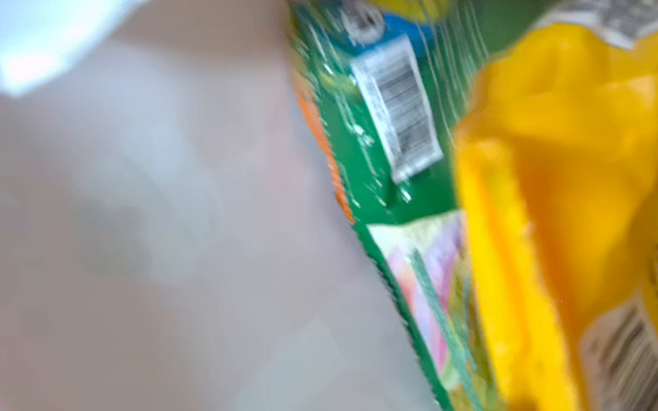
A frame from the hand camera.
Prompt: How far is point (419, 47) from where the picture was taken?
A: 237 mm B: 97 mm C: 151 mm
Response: C: 151 mm

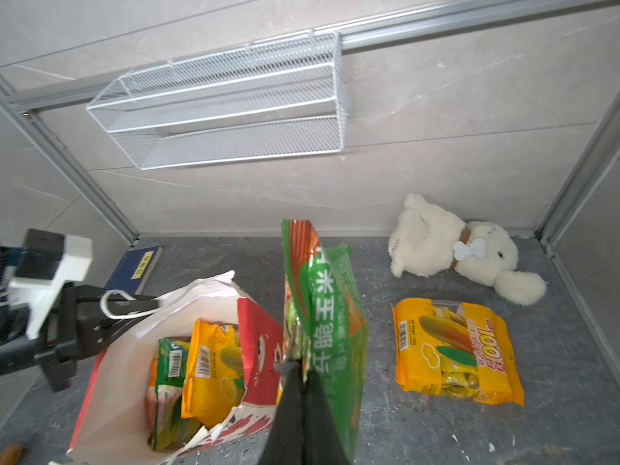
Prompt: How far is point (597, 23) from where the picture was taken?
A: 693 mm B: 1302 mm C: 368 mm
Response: C: 368 mm

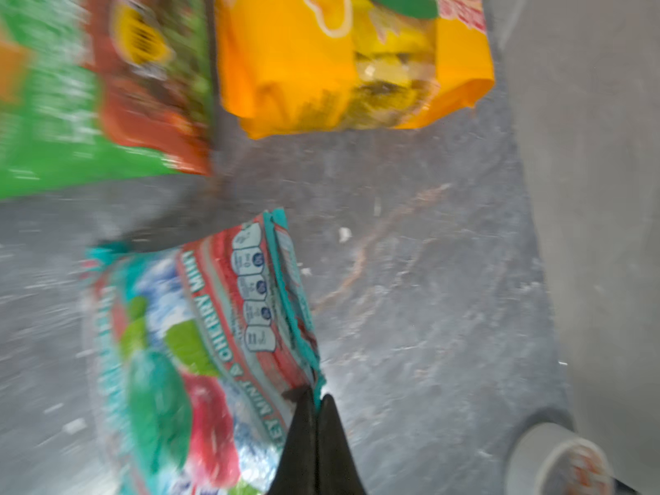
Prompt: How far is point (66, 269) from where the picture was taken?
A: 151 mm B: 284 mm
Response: A: 151 mm

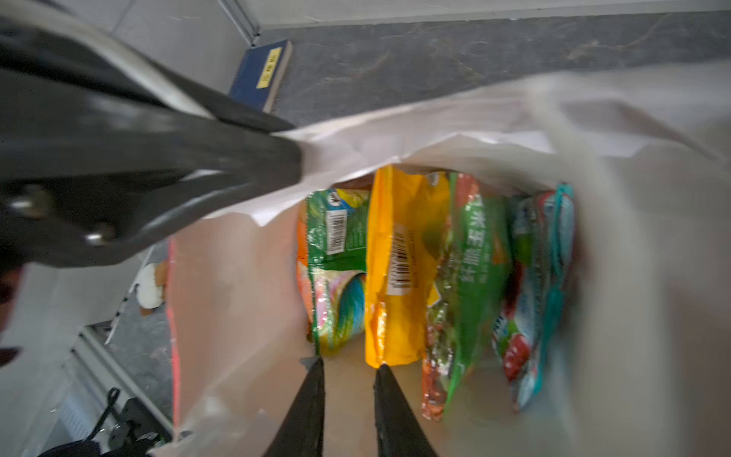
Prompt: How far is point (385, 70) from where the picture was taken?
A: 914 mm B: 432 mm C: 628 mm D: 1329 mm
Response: B: 432 mm

